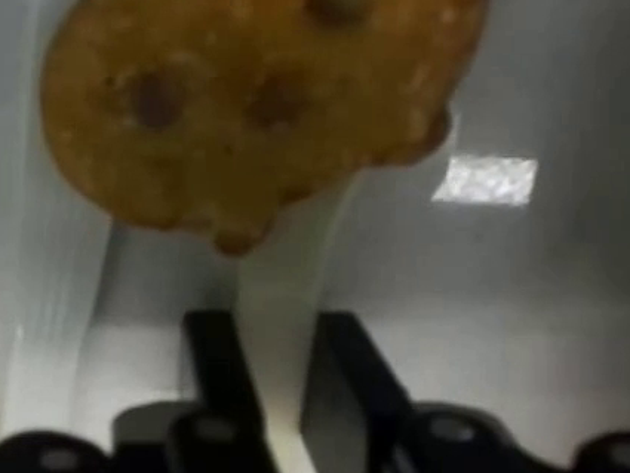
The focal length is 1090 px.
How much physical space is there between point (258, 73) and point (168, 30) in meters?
0.01

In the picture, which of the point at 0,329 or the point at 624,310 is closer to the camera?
the point at 0,329

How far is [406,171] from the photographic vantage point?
0.559 ft

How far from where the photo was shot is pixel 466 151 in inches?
6.74

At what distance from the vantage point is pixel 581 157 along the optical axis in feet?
0.58

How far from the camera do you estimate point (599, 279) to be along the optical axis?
0.610 ft

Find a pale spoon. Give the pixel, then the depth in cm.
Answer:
(297, 263), 16.9 cm

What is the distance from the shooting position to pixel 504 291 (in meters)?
0.18

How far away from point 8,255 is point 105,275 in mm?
15

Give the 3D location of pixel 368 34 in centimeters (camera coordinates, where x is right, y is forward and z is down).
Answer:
(0.6, 15.1, -2.7)

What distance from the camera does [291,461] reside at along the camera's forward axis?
182 millimetres

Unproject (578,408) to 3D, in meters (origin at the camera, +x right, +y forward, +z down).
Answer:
(0.043, 0.196, 0.029)

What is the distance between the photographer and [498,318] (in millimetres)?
185

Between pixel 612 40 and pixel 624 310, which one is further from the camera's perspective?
pixel 624 310

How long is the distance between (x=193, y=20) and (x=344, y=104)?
0.02 metres

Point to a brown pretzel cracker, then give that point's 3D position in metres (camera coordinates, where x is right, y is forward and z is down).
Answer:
(242,42), at (-0.010, 0.148, -0.026)

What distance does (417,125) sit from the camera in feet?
0.52

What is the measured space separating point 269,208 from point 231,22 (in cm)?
2.7
